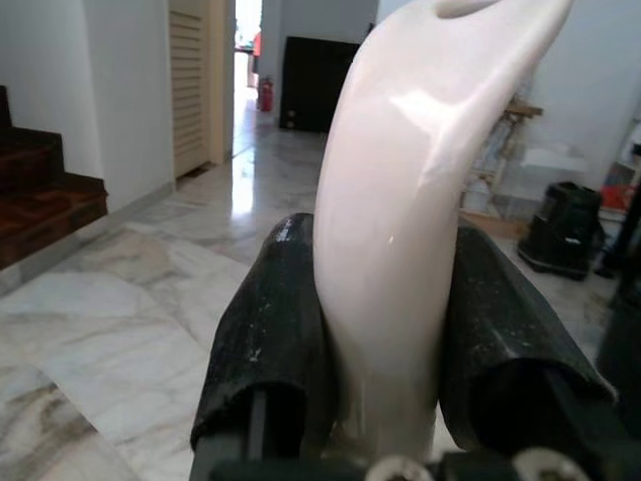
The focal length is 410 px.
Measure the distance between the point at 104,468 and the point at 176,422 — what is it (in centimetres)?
15.8

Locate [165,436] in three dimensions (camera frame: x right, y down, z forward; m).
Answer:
(-0.347, 0.437, 0.913)

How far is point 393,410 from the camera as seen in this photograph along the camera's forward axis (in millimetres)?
65

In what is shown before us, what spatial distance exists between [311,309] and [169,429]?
101.8 cm

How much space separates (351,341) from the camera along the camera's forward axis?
62 millimetres

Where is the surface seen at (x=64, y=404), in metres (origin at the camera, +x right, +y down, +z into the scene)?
(-0.601, 0.385, 0.959)

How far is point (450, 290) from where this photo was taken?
0.206ft

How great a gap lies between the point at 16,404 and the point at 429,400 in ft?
3.915

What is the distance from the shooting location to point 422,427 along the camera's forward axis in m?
0.068

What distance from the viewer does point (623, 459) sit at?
6.8 cm

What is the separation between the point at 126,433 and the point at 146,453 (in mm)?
72

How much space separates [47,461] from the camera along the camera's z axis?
0.847m

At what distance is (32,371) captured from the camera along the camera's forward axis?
103.3 centimetres

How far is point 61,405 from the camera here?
955 millimetres

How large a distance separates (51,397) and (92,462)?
22.3cm

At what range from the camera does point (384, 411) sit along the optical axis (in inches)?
2.57

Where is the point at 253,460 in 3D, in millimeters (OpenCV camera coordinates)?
(-14, 47, 86)
